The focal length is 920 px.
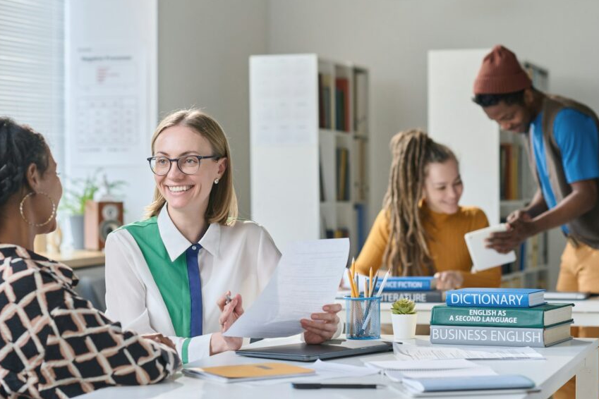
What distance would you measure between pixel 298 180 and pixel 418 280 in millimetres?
2461

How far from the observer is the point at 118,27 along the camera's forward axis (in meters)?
5.09

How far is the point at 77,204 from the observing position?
16.4ft

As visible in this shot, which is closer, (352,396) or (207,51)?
(352,396)

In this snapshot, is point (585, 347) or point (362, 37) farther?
point (362, 37)

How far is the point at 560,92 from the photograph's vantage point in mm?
5878

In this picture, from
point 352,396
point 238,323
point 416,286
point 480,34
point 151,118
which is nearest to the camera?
point 352,396

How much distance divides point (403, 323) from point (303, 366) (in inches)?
22.5

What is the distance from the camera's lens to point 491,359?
1714 mm

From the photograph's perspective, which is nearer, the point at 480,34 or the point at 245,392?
the point at 245,392

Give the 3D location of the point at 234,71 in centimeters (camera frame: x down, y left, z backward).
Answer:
(-84, 43, -603)

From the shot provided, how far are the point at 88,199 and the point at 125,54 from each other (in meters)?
0.84

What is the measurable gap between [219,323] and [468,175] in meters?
3.31

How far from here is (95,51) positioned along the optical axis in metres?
5.08

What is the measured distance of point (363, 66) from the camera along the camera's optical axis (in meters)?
6.24

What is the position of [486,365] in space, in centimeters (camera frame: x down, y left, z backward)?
(30, -33, -165)

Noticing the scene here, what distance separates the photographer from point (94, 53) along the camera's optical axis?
508 cm

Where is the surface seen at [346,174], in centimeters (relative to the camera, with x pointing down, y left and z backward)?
(-15, -29, -565)

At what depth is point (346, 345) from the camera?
187 cm

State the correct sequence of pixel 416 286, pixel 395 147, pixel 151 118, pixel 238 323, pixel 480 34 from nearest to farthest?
1. pixel 238 323
2. pixel 416 286
3. pixel 395 147
4. pixel 151 118
5. pixel 480 34

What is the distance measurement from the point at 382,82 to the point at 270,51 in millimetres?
867

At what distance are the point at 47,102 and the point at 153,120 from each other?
586 millimetres

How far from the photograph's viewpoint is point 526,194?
568cm
